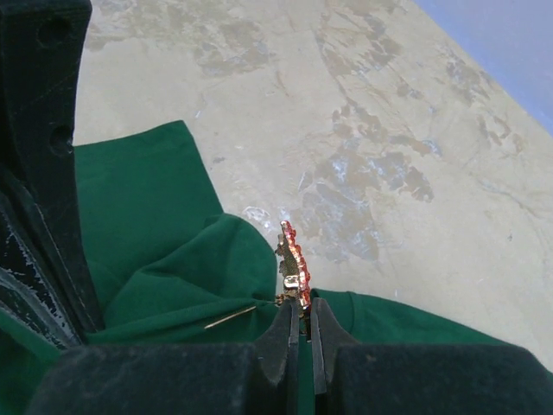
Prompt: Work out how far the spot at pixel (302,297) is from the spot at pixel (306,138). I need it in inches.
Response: About 9.5 inches

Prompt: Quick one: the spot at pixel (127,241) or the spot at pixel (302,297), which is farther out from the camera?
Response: The spot at pixel (127,241)

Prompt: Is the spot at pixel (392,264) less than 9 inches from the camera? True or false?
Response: False

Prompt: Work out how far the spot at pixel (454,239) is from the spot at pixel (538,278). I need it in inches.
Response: About 3.2 inches

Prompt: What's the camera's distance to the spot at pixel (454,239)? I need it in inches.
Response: About 12.4 inches

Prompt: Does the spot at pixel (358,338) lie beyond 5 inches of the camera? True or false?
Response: True

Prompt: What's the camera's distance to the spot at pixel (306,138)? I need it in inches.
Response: About 13.9 inches

